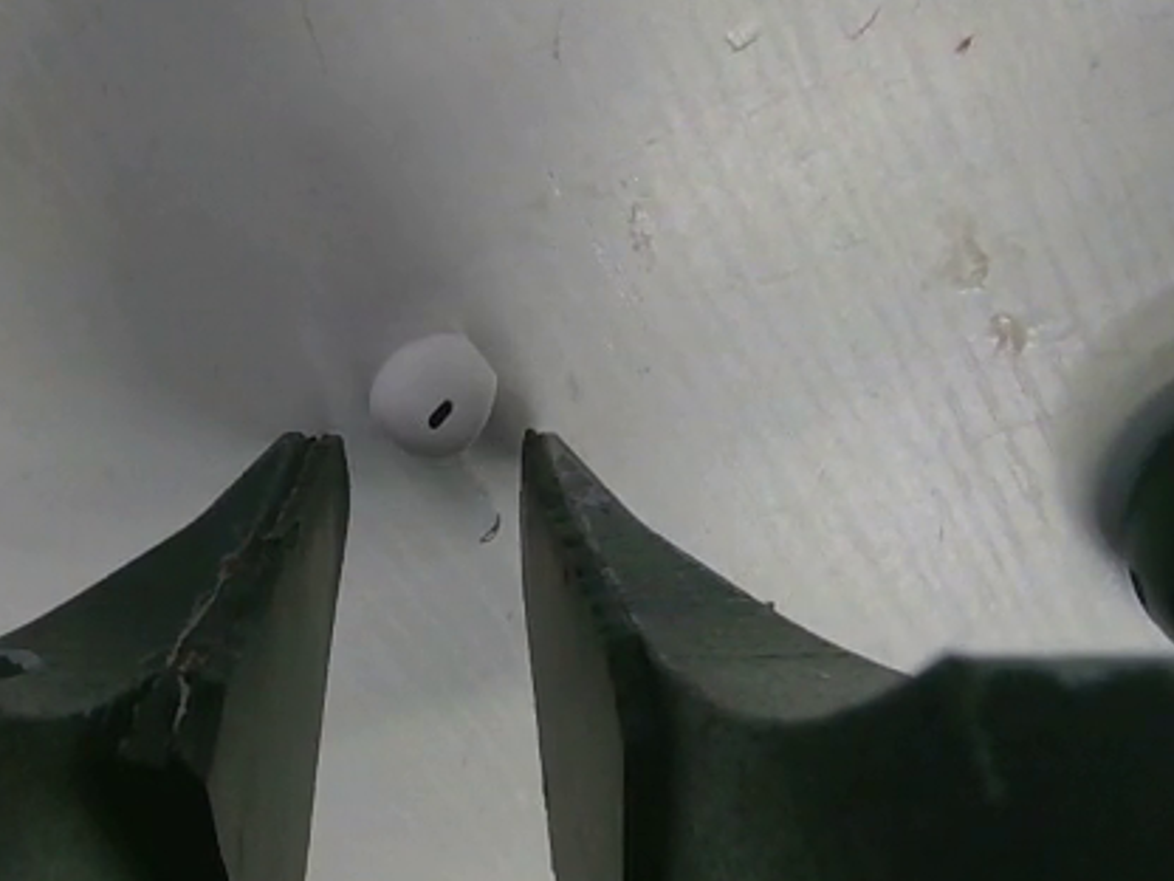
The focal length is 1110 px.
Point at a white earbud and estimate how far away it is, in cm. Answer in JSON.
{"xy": [433, 393], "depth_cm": 15.0}
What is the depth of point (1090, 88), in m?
0.130
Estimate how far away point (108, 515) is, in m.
0.161
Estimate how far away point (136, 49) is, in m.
0.130
